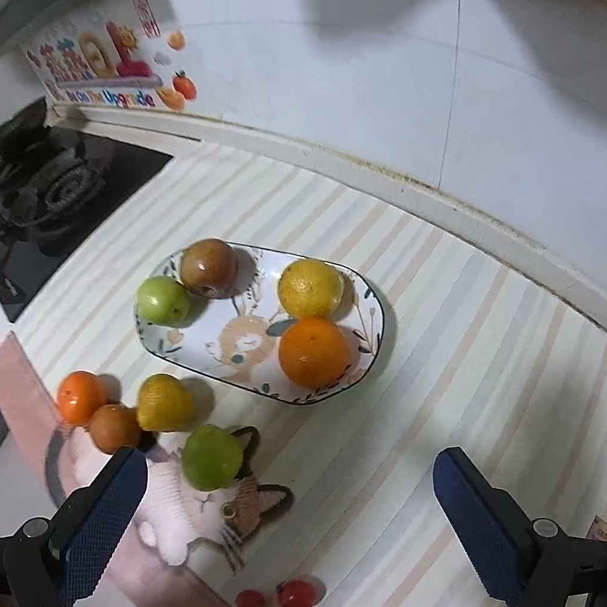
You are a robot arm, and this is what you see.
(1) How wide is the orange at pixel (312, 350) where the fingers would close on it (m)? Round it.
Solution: 0.06m
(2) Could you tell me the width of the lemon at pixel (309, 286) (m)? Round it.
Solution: 0.06m
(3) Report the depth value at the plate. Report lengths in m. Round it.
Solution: 0.39m
